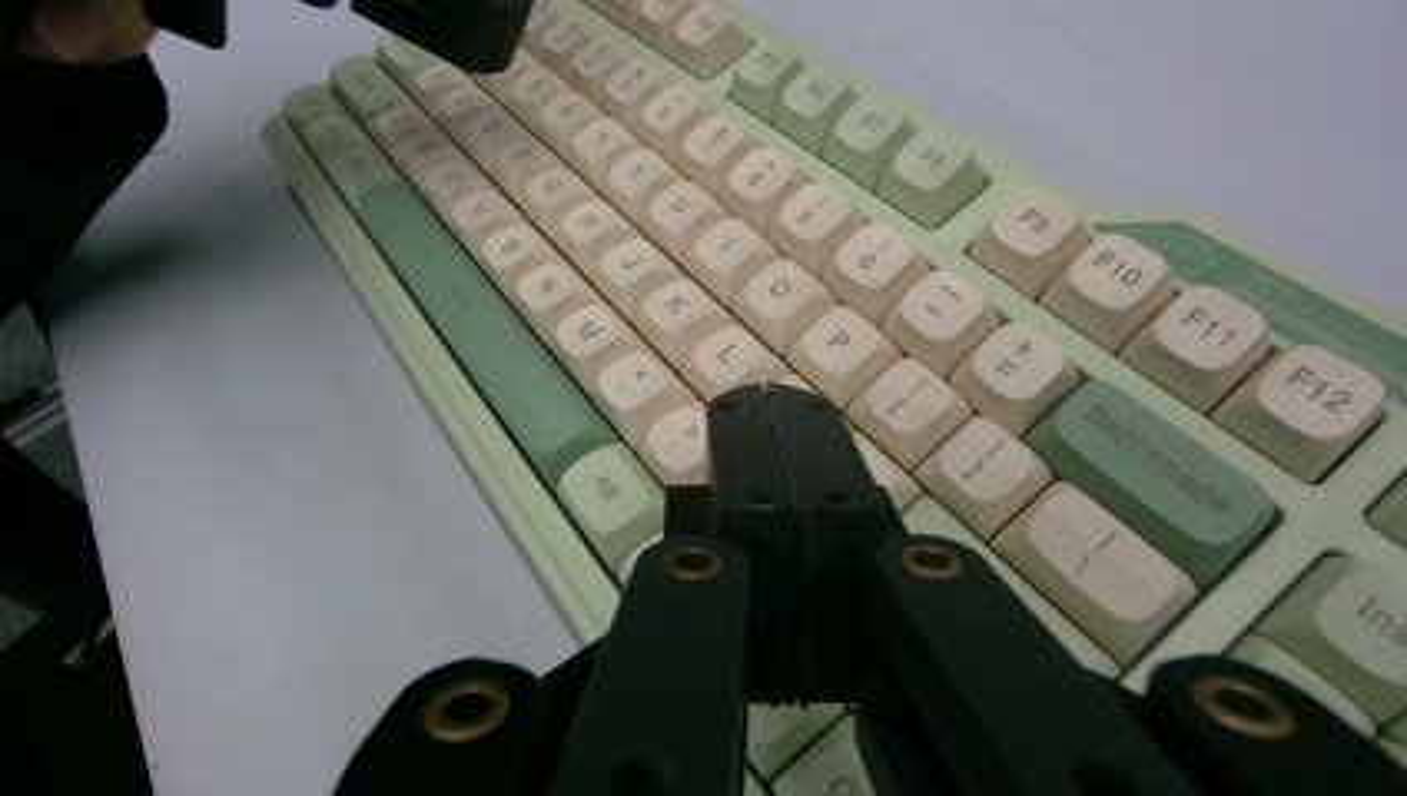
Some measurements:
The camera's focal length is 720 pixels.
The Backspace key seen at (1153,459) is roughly 1.8cm across.
